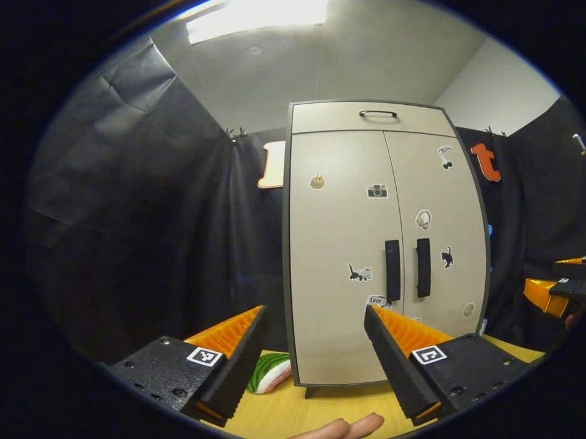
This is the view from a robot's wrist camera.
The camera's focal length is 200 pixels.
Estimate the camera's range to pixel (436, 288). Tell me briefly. 328mm or so.
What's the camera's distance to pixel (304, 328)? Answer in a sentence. The depth is 375mm.
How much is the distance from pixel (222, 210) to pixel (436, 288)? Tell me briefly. Close to 921mm.
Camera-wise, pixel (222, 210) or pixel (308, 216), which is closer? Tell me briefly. pixel (308, 216)
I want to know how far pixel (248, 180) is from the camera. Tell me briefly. Around 979mm.
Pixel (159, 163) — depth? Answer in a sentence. The camera is 513mm from pixel (159, 163).
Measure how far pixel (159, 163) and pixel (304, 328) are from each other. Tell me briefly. Looks like 690mm.
